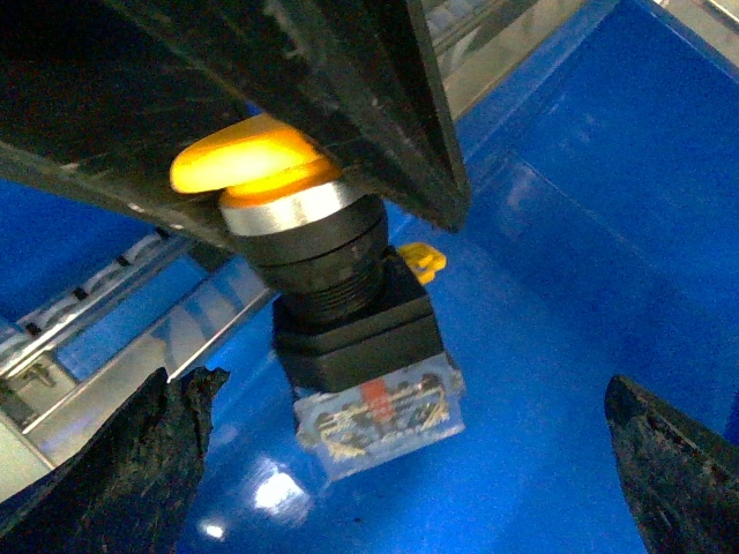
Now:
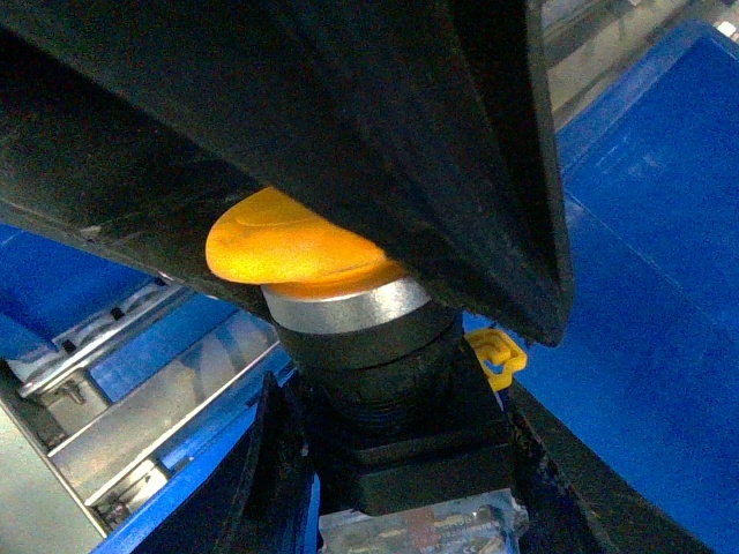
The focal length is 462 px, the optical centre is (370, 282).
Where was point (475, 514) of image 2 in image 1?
[420, 385]
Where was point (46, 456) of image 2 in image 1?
[21, 433]
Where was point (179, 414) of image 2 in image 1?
hidden
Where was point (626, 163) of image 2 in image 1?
[568, 122]
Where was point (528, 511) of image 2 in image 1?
[462, 377]
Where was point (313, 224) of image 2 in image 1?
[259, 140]
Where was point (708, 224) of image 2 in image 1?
[643, 176]
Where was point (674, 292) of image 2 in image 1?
[618, 243]
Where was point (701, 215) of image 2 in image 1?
[637, 168]
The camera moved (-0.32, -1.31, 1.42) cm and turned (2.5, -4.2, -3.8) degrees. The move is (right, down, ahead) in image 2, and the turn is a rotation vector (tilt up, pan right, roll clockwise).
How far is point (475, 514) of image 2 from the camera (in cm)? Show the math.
Same point in image 1: (420, 385)
Lens distortion: small
Corrected for the turn = (420, 385) rotated by (-2.5, 4.2, 3.8) degrees = (448, 412)
Disparity in y = 412 − 514 = -102 px
Pixels from centre = 412 − 282 = 130 px
Depth = (focal length × move down − pixels from centre × move ahead) / disparity = (462 × (-1.31) − 130 × 1.42) / (-102) = (-605.22 − 184.6) / (-102) = -789.82 / (-102) = 7.7 cm
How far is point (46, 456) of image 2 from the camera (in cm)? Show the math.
Same point in image 1: (21, 433)
Lens distortion: small
Corrected for the turn = (21, 433) rotated by (-2.5, 4.2, 3.8) degrees = (58, 426)
Disparity in y = 426 − 456 = -30 px
Pixels from centre = 426 − 282 = 144 px
Depth = (focal length × move down − pixels from centre × move ahead) / disparity = (462 × (-1.31) − 144 × 1.42) / (-30) = (-605.22 − 204.48) / (-30) = -809.7 / (-30) = 27.0 cm
